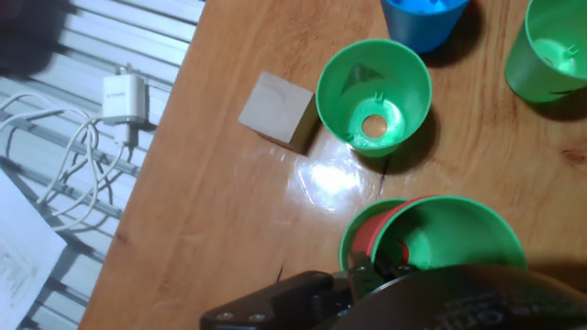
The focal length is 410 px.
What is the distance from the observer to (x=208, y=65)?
0.408 metres

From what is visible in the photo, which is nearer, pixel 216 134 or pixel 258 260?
pixel 258 260

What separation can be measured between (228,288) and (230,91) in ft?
0.605

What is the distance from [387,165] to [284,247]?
0.382 feet

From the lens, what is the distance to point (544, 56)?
0.345 meters

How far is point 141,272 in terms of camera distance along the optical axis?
1.297 feet

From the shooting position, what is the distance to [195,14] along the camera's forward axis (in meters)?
0.420

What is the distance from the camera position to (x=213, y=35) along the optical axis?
41.1 cm

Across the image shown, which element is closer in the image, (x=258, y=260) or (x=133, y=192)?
(x=258, y=260)

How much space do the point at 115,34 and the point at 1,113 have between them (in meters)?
0.156

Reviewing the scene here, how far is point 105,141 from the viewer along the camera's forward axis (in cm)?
42.4

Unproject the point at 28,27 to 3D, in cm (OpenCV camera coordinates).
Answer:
(-30.1, -15.5, 46.2)

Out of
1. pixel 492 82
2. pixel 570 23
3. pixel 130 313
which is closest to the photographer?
pixel 570 23

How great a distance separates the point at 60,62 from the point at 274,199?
0.283 meters

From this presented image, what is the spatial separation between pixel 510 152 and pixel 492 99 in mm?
47

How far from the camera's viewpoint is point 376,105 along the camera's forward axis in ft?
1.200

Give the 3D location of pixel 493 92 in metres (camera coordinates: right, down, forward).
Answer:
(0.163, -0.063, 0.350)

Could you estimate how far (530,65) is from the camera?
28.2 cm

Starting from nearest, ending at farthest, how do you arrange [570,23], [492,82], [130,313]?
1. [570,23]
2. [492,82]
3. [130,313]

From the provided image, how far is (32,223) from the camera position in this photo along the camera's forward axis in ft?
1.346

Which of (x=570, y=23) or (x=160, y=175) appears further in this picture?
(x=160, y=175)

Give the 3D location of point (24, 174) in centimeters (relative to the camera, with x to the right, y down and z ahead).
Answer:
(-29.0, 0.8, 43.8)

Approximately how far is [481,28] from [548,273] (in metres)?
0.208
